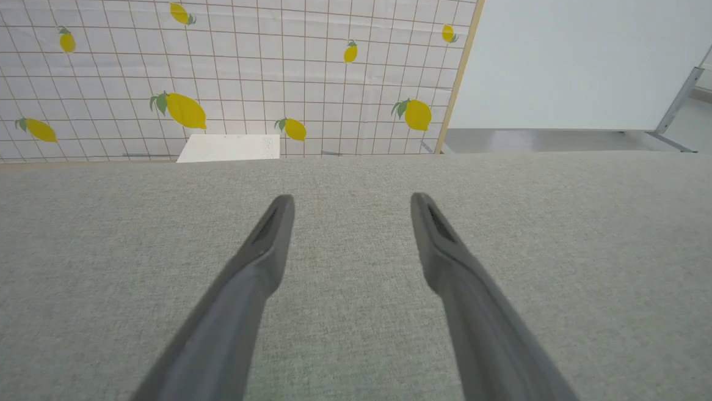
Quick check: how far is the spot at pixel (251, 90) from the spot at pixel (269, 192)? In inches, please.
~22.0 inches.
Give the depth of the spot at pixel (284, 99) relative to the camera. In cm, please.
~72.0 centimeters.
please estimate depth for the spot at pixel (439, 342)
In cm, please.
~14.5 centimeters.
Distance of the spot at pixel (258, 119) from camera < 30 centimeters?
No.
